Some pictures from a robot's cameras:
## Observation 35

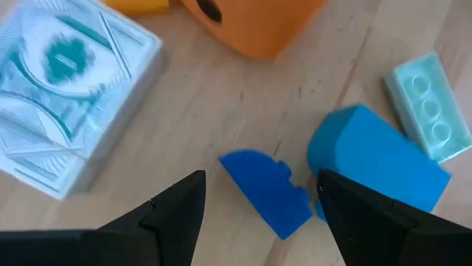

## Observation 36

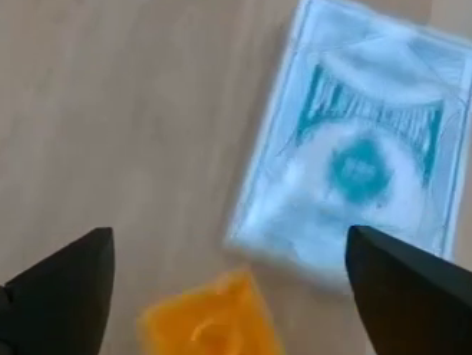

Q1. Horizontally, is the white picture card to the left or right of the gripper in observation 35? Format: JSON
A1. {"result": "left"}

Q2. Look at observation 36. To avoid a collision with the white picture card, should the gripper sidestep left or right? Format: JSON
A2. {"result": "left"}

